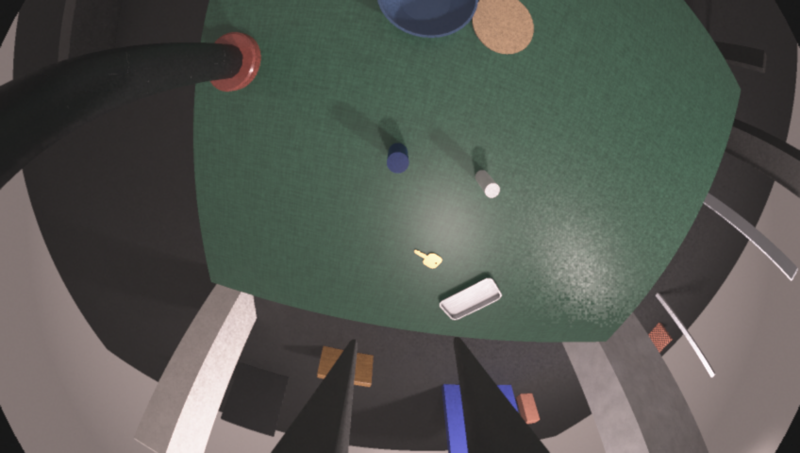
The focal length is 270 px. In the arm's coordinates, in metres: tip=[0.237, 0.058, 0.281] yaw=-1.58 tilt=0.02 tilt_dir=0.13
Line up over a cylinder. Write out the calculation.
Cylinder: pixel (397, 158)
Spot straight below the gripper: (401, 162)
Error right in the picture ≈ -0.004 m
Error up in the picture ≈ 0.006 m
Picture right, in the arm's axes = (cos(yaw), sin(yaw)) = (cos(-1.58), sin(-1.58)) = (-0.009, -1.000)
Picture up, in the arm's axes = (-sin(yaw), cos(yaw)) = (1.000, -0.009)
Move = error right × picture right + error up × picture up = -0.004 × (-0.009, -1.000) + 0.006 × (1.000, -0.009) = (0.006, 0.004) m
Goal = tip + move = (0.237, 0.058) + (0.006, 0.004) = (0.243, 0.062) m
Distance to move = √(0.006² + 0.004²) = 0.007 m
Lined up to begin with (within 0.02 m)? 0.007 < 0.02, so yes
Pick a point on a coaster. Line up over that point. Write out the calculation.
Coaster: pixel (503, 25)
Spot straight below the gripper: (401, 162)
Error right in the picture ≈ 0.143 m
Error up in the picture ≈ 0.188 m
Picture right, in the arm's axes = (cos(yaw), sin(yaw)) = (cos(-1.58), sin(-1.58)) = (-0.009, -1.000)
Picture up, in the arm's axes = (-sin(yaw), cos(yaw)) = (1.000, -0.009)
Move = error right × picture right + error up × picture up = 0.143 × (-0.009, -1.000) + 0.188 × (1.000, -0.009) = (0.187, -0.145) m
Goal = tip + move = (0.237, 0.058) + (0.187, -0.145) = (0.424, -0.087) m
Distance to move = √(0.187² + (-0.145)²) = 0.237 m
Lined up to begin with (within 0.02 m)? 0.237 ≥ 0.02, so no
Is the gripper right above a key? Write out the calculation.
Key: pixel (429, 259)
Spot straight below the gripper: (401, 162)
Error right in the picture ≈ 0.046 m
Error up in the picture ≈ -0.190 m
Picture right, in the arm's axes = (cos(yaw), sin(yaw)) = (cos(-1.58), sin(-1.58)) = (-0.009, -1.000)
Picture up, in the arm's axes = (-sin(yaw), cos(yaw)) = (1.000, -0.009)
Move = error right × picture right + error up × picture up = 0.046 × (-0.009, -1.000) + (-0.190) × (1.000, -0.009) = (-0.190, -0.044) m
Goal = tip + move = (0.237, 0.058) + (-0.190, -0.044) = (0.047, 0.014) m
Distance to move = √((-0.190)² + (-0.044)²) = 0.195 m
Lined up (within 0.02 m)? 0.195 ≥ 0.02, so no
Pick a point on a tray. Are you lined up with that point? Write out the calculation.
Tray: pixel (470, 297)
Spot straight below the gripper: (401, 162)
Error right in the picture ≈ 0.133 m
Error up in the picture ≈ -0.294 m
Picture right, in the arm's axes = (cos(yaw), sin(yaw)) = (cos(-1.58), sin(-1.58)) = (-0.009, -1.000)
Picture up, in the arm's axes = (-sin(yaw), cos(yaw)) = (1.000, -0.009)
Move = error right × picture right + error up × picture up = 0.133 × (-0.009, -1.000) + (-0.294) × (1.000, -0.009) = (-0.295, -0.130) m
Goal = tip + move = (0.237, 0.058) + (-0.295, -0.130) = (-0.058, -0.072) m
Distance to move = √((-0.295)² + (-0.130)²) = 0.322 m
Lined up (within 0.02 m)? 0.322 ≥ 0.02, so no
